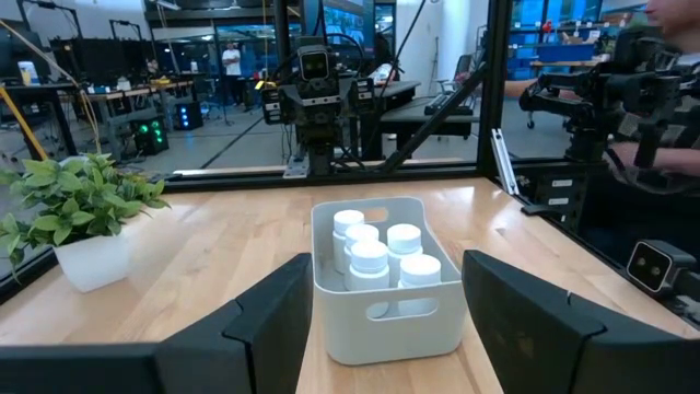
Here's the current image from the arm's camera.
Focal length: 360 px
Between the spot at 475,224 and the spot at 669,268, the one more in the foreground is the spot at 669,268.
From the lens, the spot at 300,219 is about 59.9 cm away.
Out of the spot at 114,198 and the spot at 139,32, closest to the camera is the spot at 114,198.
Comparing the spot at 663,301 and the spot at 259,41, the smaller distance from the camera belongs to the spot at 663,301.
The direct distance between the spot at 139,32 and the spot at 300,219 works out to 498.5 cm.
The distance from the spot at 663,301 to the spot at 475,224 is 24.1 cm.
